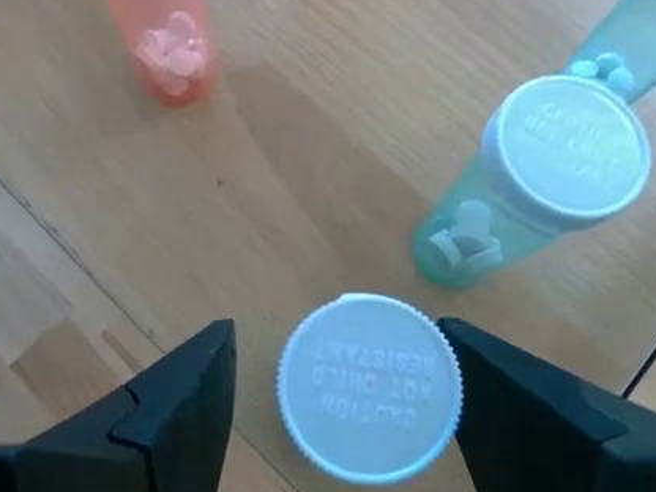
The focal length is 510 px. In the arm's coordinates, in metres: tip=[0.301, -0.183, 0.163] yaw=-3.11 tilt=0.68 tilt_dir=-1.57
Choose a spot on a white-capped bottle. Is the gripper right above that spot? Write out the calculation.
White-capped bottle: pixel (369, 391)
Going straight down, the gripper lands at: (345, 339)
Gap right in the image ~ -0.001 m
Gap up in the image ~ -0.012 m
Image right, in the arm's axes = (cos(yaw), sin(yaw)) = (cos(-3.11), sin(-3.11)) = (-1.000, -0.032)
Image up, in the arm's axes = (-sin(yaw), cos(yaw)) = (0.032, -1.000)
Move = gap right * image right + gap up * image up = -0.001 * (-1.000, -0.032) + (-0.012) * (0.032, -1.000) = (0.001, 0.012) m
New position = tip + move = (0.301, -0.183) + (0.001, 0.012) = (0.302, -0.171) m
Length of the move = sqrt(0.001**2 + 0.012**2) = 0.012 m
Lined up (within 0.02 m)? 0.012 < 0.02, so yes
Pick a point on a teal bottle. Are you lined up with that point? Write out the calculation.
Teal bottle: pixel (555, 166)
Going straight down, the gripper lands at: (345, 339)
Gap right in the image ~ 0.031 m
Gap up in the image ~ 0.023 m
Image right, in the arm's axes = (cos(yaw), sin(yaw)) = (cos(-3.11), sin(-3.11)) = (-1.000, -0.032)
Image up, in the arm's axes = (-sin(yaw), cos(yaw)) = (0.032, -1.000)
Move = gap right * image right + gap up * image up = 0.031 * (-1.000, -0.032) + 0.023 * (0.032, -1.000) = (-0.030, -0.024) m
New position = tip + move = (0.301, -0.183) + (-0.030, -0.024) = (0.271, -0.207) m
Length of the move = sqrt((-0.030)**2 + (-0.024)**2) = 0.038 m
Lined up (within 0.02 m)? 0.038 >= 0.02, so no
